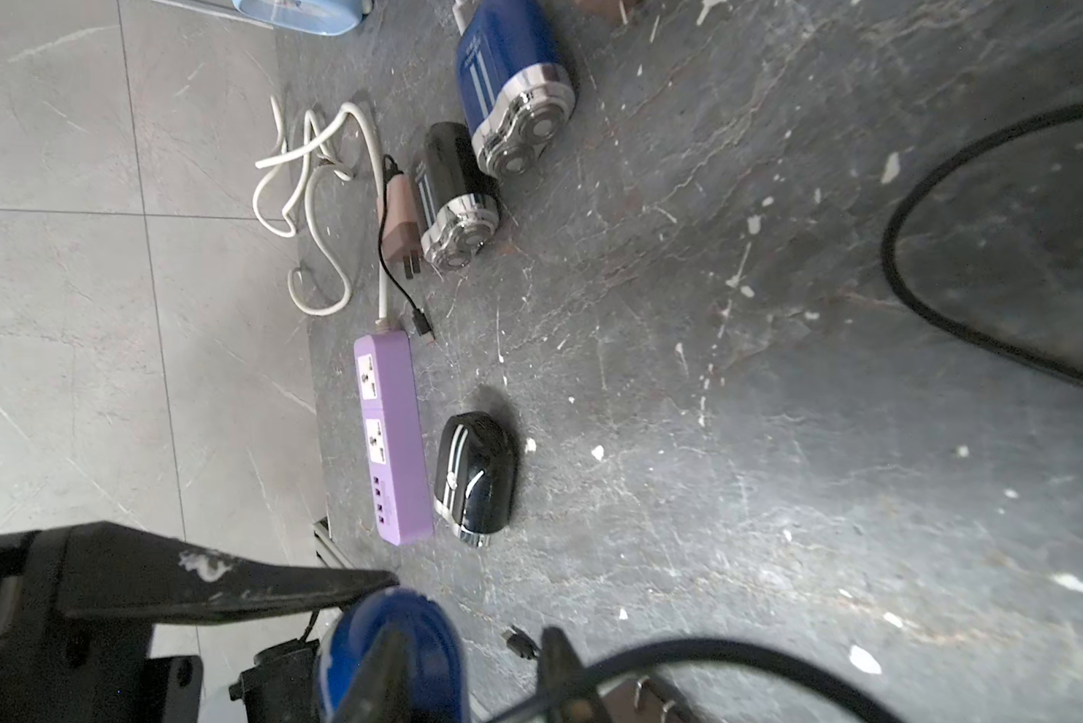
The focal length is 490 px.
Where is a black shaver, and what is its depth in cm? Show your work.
Location: (476, 479)
Opposite edges: (437, 474), (516, 482)
Apparent size = √((516 - 437)² + (482 - 474)²) = 79 px
Real size ≈ 5.0 cm
Depth = focal length · real size / apparent size = 490 · 5.0 / 79 = 31.0 cm
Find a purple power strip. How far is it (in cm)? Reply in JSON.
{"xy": [393, 435], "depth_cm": 39.0}
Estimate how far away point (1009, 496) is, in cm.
12.2
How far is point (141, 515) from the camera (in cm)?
66.0
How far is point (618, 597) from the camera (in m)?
0.24
